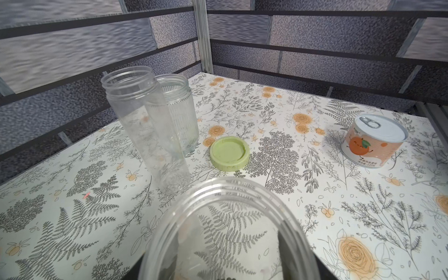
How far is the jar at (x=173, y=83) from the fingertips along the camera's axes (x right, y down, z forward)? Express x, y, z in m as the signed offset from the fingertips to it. (-0.095, -0.145, 0.187)
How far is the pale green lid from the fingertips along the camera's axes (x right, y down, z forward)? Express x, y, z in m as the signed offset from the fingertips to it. (0.006, -0.029, 0.226)
